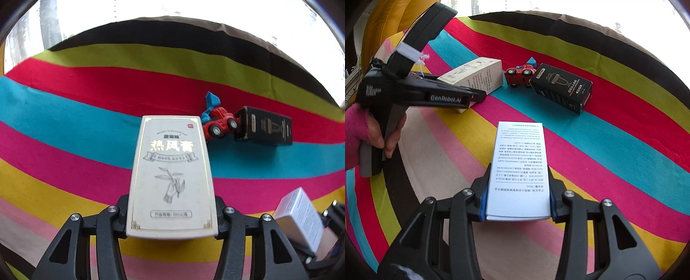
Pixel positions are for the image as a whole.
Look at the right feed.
The silver box at x=519, y=170 width? [m] Answer: 0.041 m
